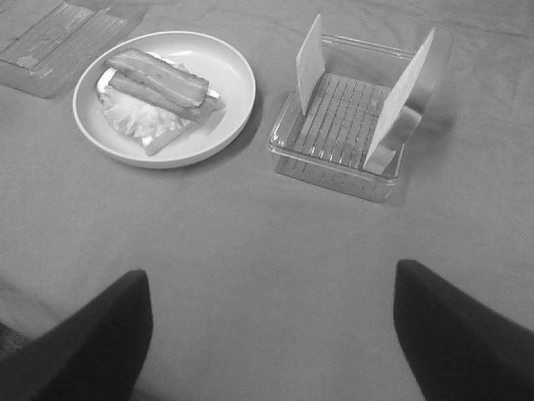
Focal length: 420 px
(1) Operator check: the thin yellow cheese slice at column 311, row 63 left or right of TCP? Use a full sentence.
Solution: To line up with the thin yellow cheese slice at column 311, row 63, the gripper must shift right.
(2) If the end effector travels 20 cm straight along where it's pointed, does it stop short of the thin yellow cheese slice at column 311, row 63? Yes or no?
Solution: yes
